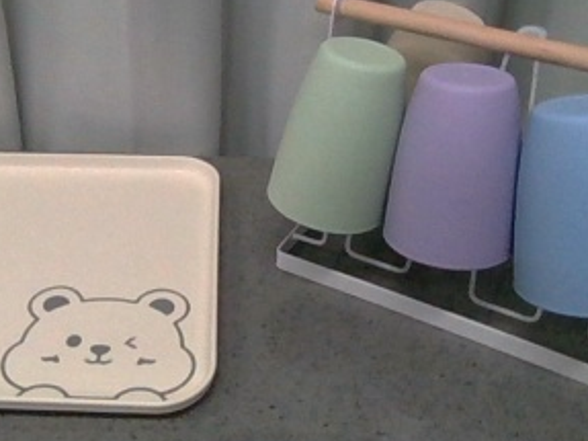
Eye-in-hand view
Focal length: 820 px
- So is pixel column 187, row 62 further from the camera than 100 centimeters, would you say? Return a boolean.
- false
- So is pixel column 181, row 54 further from the camera than 150 centimeters, would you say? Return a boolean.
- false
- So is pixel column 472, row 150 further from the camera than 60 centimeters, would you say? Return a boolean.
- false
- So is pixel column 478, row 226 further from the camera than 21 centimeters, would you say? Return a boolean.
- true
- So is pixel column 210, row 396 further from the camera than 99 centimeters, would you say? Return a boolean.
- false
- So is pixel column 578, row 126 further from the camera than 20 centimeters, would you say? Return a boolean.
- true
- Does the gap between the lens and pixel column 107, row 95 exceed 120 centimeters? Return a boolean.
- false
- Not the pixel distance, the real one: how far is pixel column 181, row 54 from pixel column 187, row 62? Answer in a sentence.
- The distance is about 1.0 centimeters.
